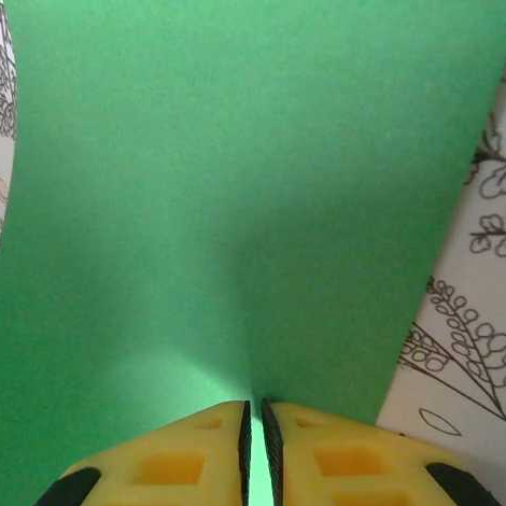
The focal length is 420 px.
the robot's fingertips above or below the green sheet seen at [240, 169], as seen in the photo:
Below.
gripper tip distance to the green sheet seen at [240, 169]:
0.06 meters.
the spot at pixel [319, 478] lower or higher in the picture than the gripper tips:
Lower.
